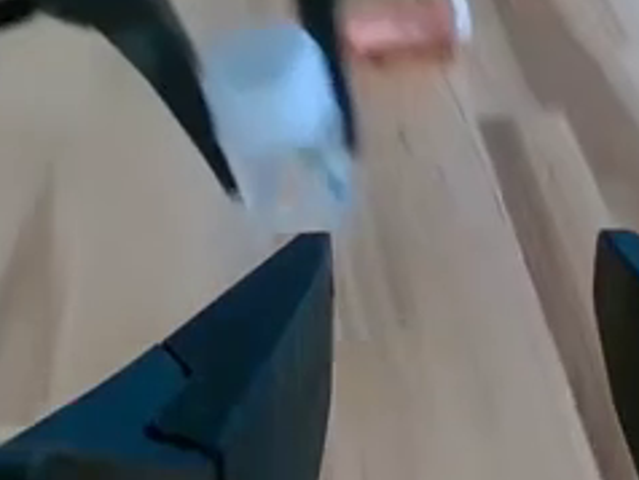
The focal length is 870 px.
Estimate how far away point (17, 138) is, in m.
0.389
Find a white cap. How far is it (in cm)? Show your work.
Position in the image: (261, 63)
Edges: (209, 104), (329, 74)
Span in the image = sqrt((329 - 209)^2 + (104 - 74)^2) = 124 px
Physical span ≈ 3.6 cm
Distance = focal length * physical span / span in the image = 870 * 3.6 / 124 = 25.3 cm
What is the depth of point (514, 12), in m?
0.486
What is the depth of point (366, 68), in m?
0.442
